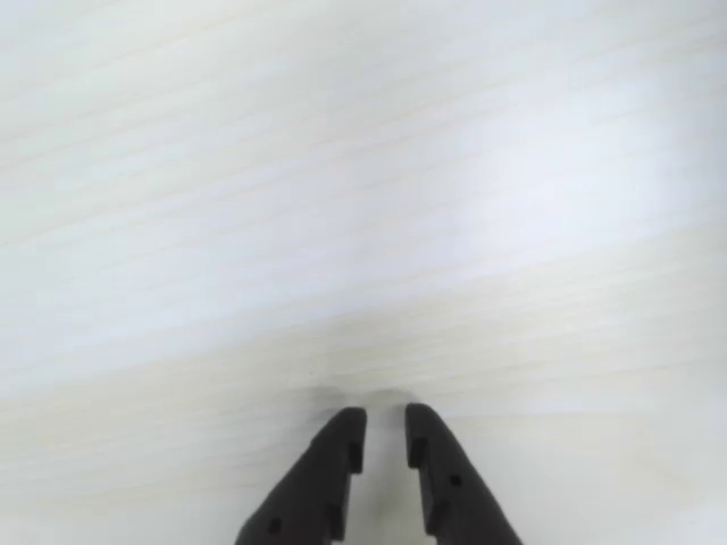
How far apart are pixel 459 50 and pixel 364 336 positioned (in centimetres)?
8.7

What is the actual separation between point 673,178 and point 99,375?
0.18 meters

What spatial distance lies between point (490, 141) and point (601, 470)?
9.8 cm

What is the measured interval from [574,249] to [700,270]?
0.109 feet

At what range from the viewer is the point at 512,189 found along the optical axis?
11.2 cm

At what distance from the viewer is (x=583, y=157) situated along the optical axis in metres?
0.11

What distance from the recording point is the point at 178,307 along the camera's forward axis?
0.413 feet

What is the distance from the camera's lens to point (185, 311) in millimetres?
126

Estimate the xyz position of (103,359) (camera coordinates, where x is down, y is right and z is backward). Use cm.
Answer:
(2.0, -7.5, -13.0)

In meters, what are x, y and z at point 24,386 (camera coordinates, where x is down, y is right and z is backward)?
(0.030, -0.105, -0.135)

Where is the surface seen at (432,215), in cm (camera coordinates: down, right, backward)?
(-2.4, 2.9, -11.5)

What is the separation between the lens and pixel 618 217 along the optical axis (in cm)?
10.9

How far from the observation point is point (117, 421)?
0.13 meters

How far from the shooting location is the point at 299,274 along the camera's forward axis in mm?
121

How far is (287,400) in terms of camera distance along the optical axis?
0.12m

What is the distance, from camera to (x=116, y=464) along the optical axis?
5.17 inches

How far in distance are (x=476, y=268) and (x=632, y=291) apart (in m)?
0.04

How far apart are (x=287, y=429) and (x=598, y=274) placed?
101 millimetres
